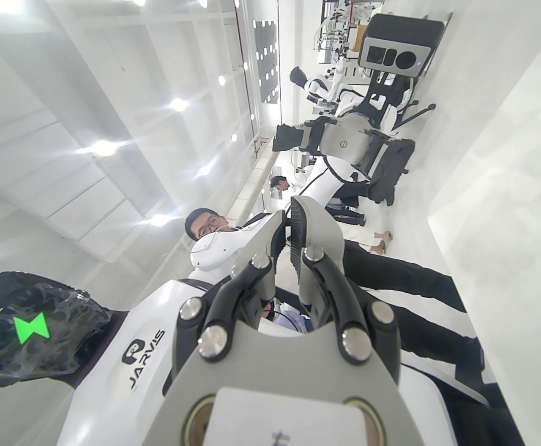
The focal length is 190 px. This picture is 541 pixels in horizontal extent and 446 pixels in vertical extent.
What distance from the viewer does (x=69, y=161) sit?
2815mm

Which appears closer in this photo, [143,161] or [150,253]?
[143,161]

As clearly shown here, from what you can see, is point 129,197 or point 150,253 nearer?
point 129,197

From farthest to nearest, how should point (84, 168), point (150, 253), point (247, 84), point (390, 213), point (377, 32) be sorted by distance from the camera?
point (247, 84) → point (150, 253) → point (84, 168) → point (390, 213) → point (377, 32)

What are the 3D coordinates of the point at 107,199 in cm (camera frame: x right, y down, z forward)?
(-313.6, -16.7, 329.9)

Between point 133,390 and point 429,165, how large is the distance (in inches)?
87.37

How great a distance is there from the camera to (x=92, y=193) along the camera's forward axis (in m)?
3.117

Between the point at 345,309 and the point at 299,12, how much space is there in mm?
7284

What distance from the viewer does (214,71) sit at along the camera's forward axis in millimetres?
4767

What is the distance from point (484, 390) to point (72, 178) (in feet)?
15.130

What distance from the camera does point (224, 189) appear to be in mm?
5691

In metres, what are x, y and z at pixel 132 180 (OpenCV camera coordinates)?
(-2.911, -0.538, 3.542)

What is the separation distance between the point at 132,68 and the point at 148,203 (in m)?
2.402

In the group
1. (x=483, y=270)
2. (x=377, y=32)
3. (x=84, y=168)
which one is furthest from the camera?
(x=84, y=168)

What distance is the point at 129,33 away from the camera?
122.98 inches

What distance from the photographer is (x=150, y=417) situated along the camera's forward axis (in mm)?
265

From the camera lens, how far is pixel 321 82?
2.443 metres

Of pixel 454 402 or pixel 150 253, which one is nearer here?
pixel 454 402

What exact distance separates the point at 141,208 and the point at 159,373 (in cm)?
441.6

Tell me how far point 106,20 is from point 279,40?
4.237 m

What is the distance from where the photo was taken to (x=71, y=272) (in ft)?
9.965

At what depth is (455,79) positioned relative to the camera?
1532 mm

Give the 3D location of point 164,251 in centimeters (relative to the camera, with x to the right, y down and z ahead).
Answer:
(-282.0, 99.6, 432.1)
